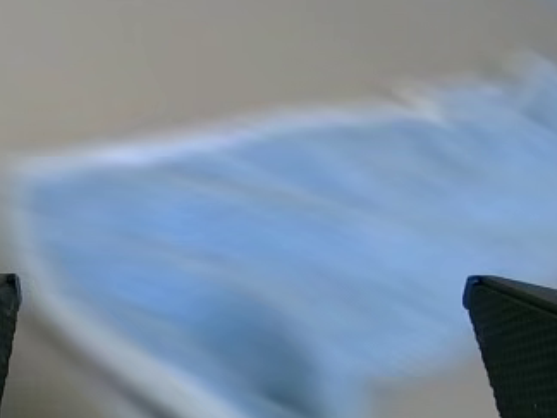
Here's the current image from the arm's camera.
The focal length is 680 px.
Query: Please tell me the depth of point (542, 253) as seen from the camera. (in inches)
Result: 12.1 inches
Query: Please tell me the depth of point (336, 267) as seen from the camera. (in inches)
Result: 9.0 inches
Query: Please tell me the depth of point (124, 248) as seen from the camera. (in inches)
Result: 7.4 inches
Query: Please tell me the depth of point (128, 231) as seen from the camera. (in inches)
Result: 7.6 inches
